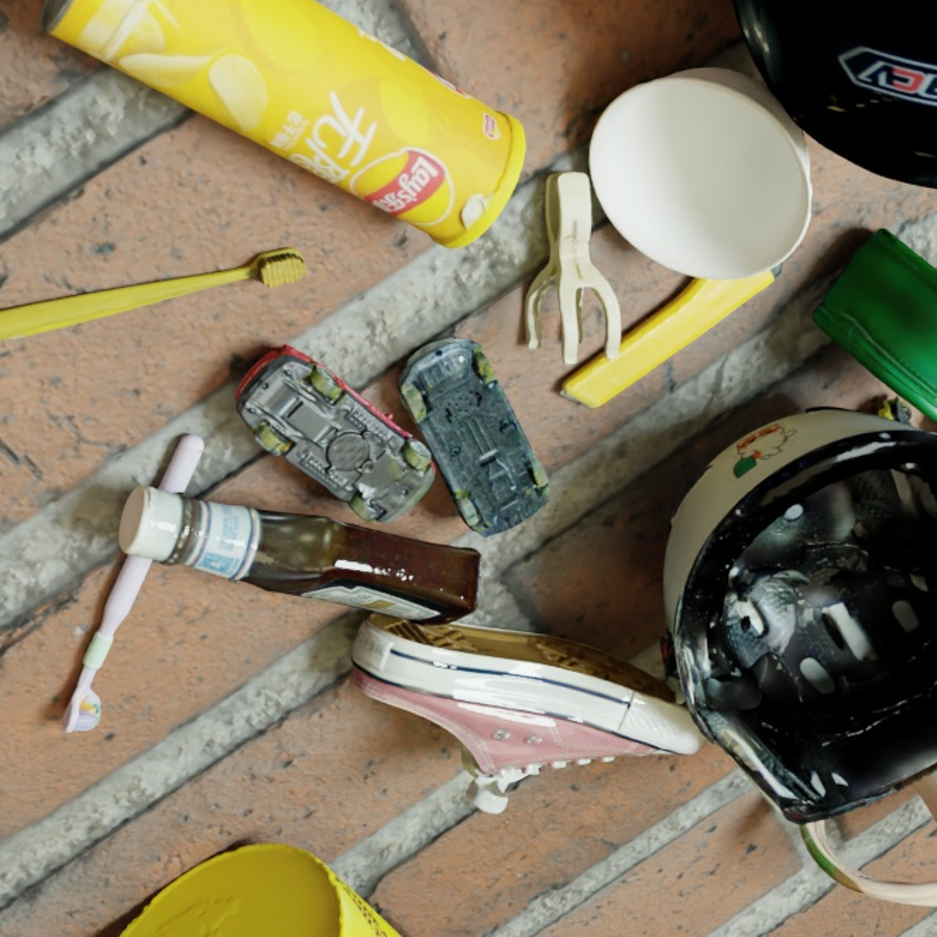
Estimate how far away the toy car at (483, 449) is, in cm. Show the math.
Edge pixels: (428, 344), (518, 524)
Physical size parallel to the image plane: about 11.3 cm
Size in pixels = sqrt((518 - 428)^2 + (524 - 344)^2) = 201 px
Focal length: about 1290 px
Distance from the camera = focal length * physical size / size in pixels = 1290 * 11.3 / 201 = 72.5 cm
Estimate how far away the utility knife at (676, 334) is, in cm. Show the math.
Edge pixels: (590, 407), (778, 267)
Physical size parallel to the image plane: about 13.5 cm
Size in pixels = sqrt((778 - 590)^2 + (407 - 267)^2) = 234 px
Distance from the camera = focal length * physical size / size in pixels = 1290 * 13.5 / 234 = 74.4 cm
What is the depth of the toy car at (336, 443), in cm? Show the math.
Edge pixels: (247, 369), (419, 501)
Physical size parallel to the image plane: about 11.5 cm
Size in pixels = sqrt((419 - 247)^2 + (501 - 369)^2) = 217 px
Distance from the camera = focal length * physical size / size in pixels = 1290 * 11.5 / 217 = 68.4 cm
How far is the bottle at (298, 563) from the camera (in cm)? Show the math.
Edge pixels: (122, 517), (478, 592)
Physical size parallel to the image plane: about 19.6 cm
Size in pixels = sqrt((478 - 122)^2 + (592 - 517)^2) = 364 px
Distance from the camera = focal length * physical size / size in pixels = 1290 * 19.6 / 364 = 69.5 cm
